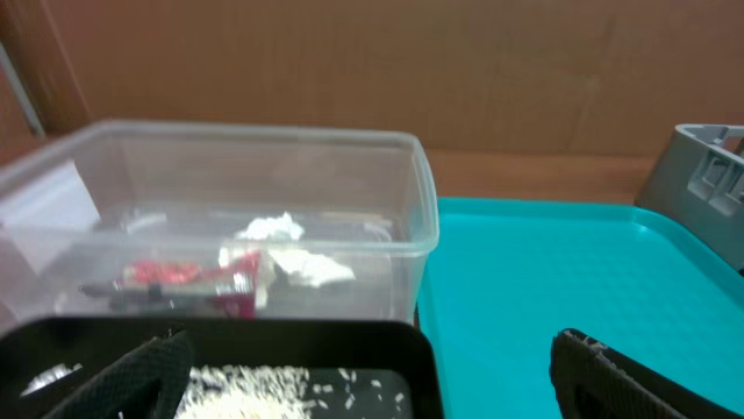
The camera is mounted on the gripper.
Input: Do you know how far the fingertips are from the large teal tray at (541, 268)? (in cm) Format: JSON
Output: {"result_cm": 31.7}
